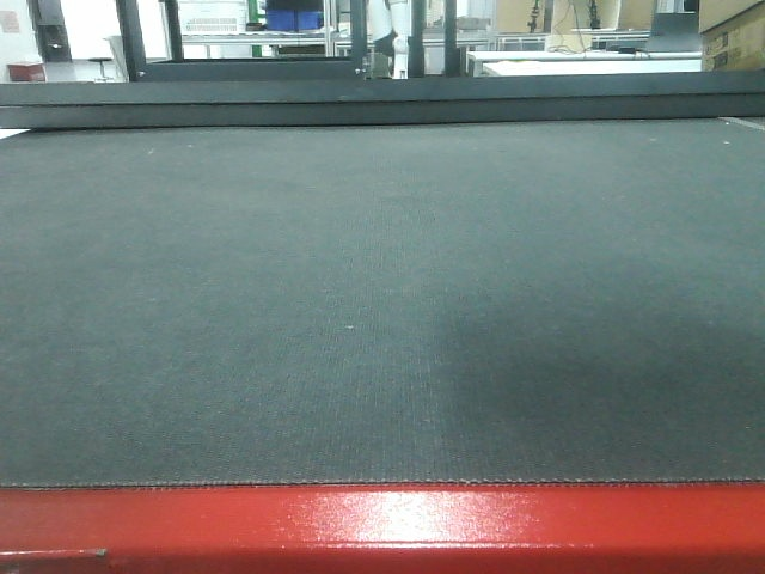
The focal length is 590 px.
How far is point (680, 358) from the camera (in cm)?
34.4
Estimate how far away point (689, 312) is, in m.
0.390
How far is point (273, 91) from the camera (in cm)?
105.9
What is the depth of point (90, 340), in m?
0.382
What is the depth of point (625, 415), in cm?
29.4
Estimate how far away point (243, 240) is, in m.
0.546
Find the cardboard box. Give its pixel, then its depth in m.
(730, 34), 1.100 m
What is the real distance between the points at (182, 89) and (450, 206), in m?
0.661
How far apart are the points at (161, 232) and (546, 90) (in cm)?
74.7
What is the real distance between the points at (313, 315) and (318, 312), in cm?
0.5
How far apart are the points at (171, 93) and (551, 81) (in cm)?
68.3
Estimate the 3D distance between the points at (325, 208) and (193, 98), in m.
0.573
